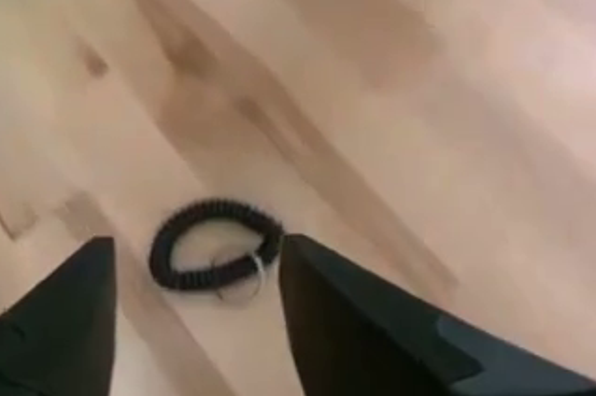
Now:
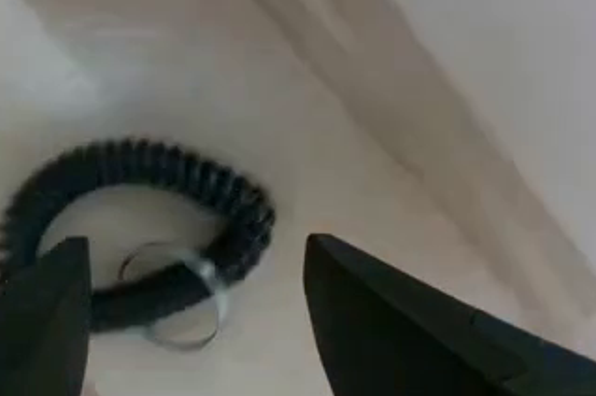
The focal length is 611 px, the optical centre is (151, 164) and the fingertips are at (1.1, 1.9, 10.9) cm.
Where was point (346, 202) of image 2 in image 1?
[314, 226]
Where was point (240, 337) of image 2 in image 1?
[268, 298]
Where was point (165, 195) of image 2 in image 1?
[229, 226]
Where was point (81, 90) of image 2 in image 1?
[194, 182]
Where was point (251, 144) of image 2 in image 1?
[269, 201]
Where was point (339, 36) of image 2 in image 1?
[309, 159]
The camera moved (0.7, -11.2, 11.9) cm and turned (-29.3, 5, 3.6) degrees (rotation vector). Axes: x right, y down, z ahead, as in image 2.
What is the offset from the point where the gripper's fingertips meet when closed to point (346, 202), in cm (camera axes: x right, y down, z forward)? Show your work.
Same point in image 1: (314, 226)
Lens distortion: small
With the camera's turn undone = (314, 226) rotated by (29.3, -5, -3.6) degrees = (262, -110)
Disparity in y = -110 − 202 = -312 px
Pixels from centre = -110 − 164 = -274 px
Depth = (focal length × move down − pixels from centre × move ahead) / disparity = (611 × (-11.2) − (-274) × 11.9) / (-312) = (-6843.2 − (-3260.6)) / (-312) = -3582.6 / (-312) = 11.5 cm
Right of the camera = (x − centre x) × depth / focal length = (346 − 151) × 11.5 / 611 = 3.7 cm
Down from the camera = (y − centre y) × depth / focal length = (202 − 164) × 11.5 / 611 = 0.7 cm
Offset = (right, down, depth) − fingertips = (3.7, 0.7, 11.5) − (1.1, 1.9, 10.9) = (2.6, -1.2, 0.6) cm
Between the fingers? maybe
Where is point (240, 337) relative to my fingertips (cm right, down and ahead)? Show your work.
Same point in image 1: (268, 298)
Lens distortion: small
With the camera's turn undone = (268, 298) rotated by (29.3, -5, -3.6) degrees = (213, -28)
Disparity in y = -28 − 337 = -365 px
Pixels from centre = -28 − 164 = -192 px
Depth = (focal length × move down − pixels from centre × move ahead) / disparity = (611 × (-11.2) − (-192) × 11.9) / (-365) = (-6843.2 − (-2284.8)) / (-365) = -4558.4 / (-365) = 12.5 cm
Right of the camera = (x − centre x) × depth / focal length = (240 − 151) × 12.5 / 611 = 1.8 cm
Down from the camera = (y − centre y) × depth / focal length = (337 − 164) × 12.5 / 611 = 3.5 cm
Offset = (right, down, depth) − fingertips = (1.8, 3.5, 12.5) − (1.1, 1.9, 10.9) = (0.7, 1.6, 1.6) cm
Between the fingers? no
